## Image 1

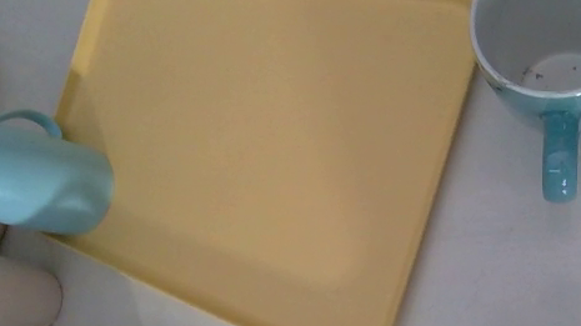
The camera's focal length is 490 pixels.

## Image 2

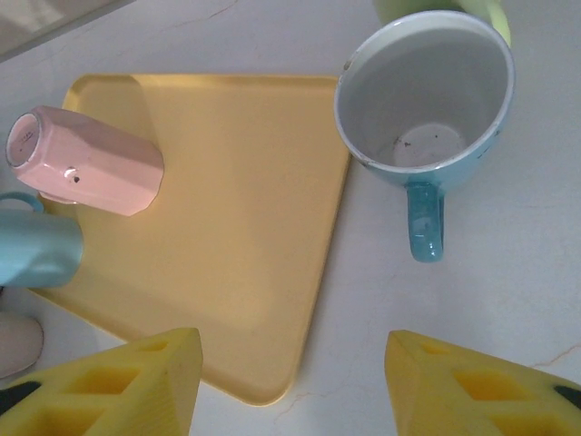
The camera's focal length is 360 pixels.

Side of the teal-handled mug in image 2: right.
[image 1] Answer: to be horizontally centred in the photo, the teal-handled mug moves right.
